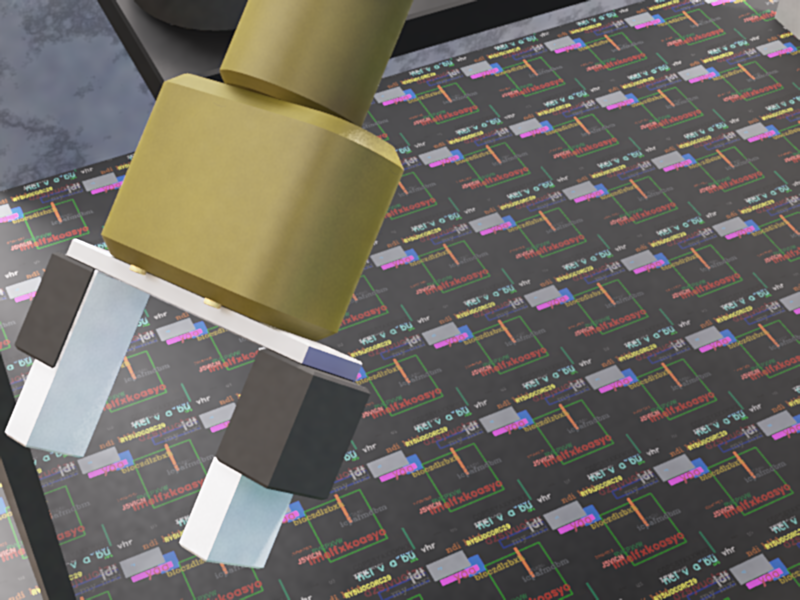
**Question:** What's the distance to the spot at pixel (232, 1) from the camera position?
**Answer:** 2.5 ft

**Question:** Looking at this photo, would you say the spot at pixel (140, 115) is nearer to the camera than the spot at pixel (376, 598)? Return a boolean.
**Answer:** False

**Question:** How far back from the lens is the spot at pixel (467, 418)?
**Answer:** 5.7 ft

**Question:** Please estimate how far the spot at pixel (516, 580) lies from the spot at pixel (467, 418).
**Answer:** 0.8 ft

